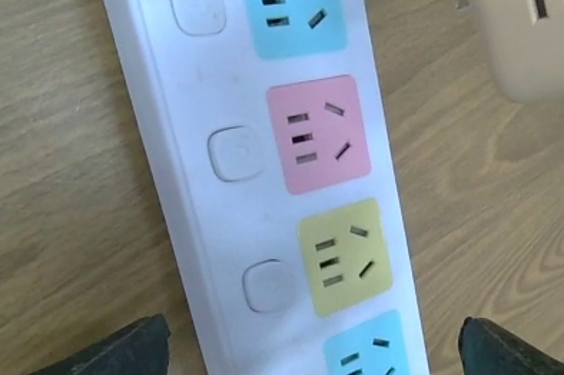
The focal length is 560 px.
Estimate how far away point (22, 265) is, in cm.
16.5
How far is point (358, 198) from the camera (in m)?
0.191
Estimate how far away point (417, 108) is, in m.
0.240
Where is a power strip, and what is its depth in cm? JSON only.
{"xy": [238, 16], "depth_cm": 16.2}
